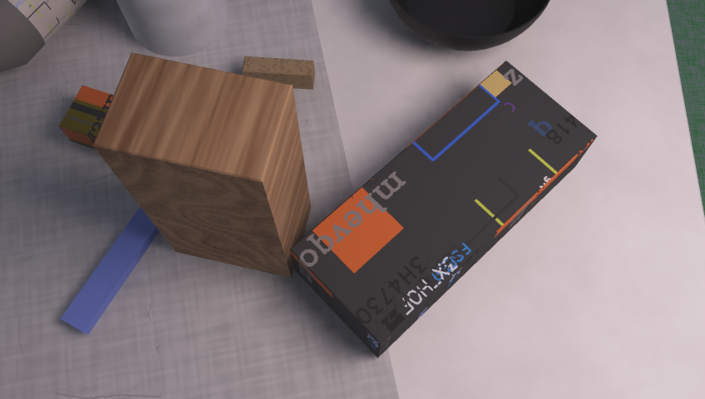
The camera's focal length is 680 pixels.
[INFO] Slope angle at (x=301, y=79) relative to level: 89 degrees
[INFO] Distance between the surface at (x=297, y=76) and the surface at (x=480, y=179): 15.9 centimeters
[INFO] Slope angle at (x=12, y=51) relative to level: 83 degrees
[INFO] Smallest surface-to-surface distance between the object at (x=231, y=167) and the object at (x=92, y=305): 0.7 centimeters
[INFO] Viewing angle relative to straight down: 22 degrees
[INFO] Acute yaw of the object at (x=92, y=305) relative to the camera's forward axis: 28 degrees
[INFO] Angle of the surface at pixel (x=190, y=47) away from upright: 0 degrees
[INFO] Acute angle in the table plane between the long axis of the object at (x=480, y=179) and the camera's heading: 47 degrees
